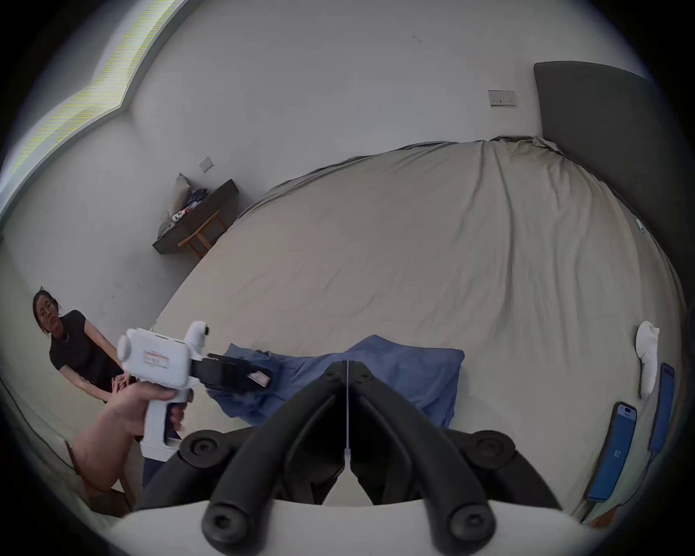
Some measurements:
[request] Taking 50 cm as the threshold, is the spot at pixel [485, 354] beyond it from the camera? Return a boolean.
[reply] False
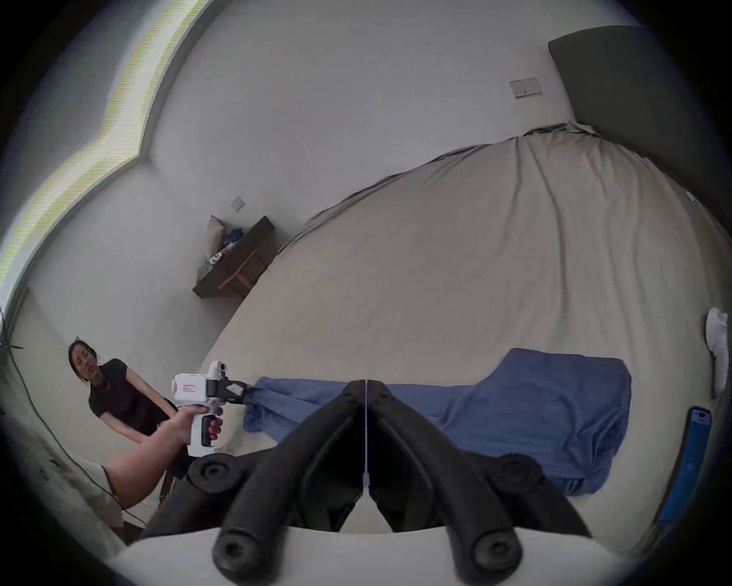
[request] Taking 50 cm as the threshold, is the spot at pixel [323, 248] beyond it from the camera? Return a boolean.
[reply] True
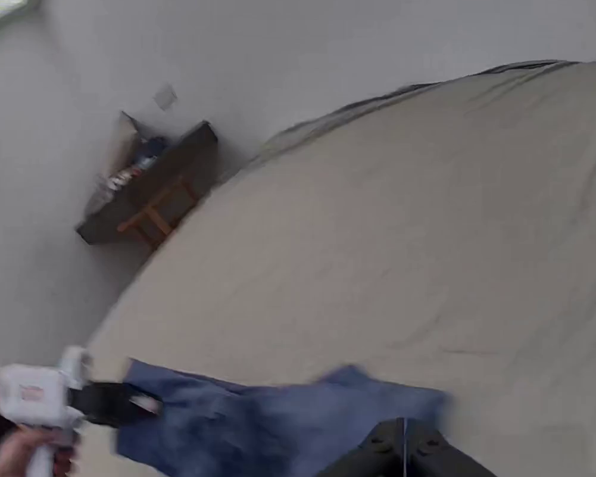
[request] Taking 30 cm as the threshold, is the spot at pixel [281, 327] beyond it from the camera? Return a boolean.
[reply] True
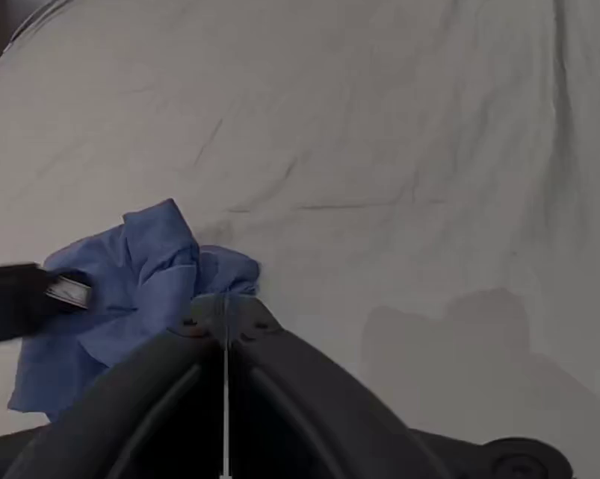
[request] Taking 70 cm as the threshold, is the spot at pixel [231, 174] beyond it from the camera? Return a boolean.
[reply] False
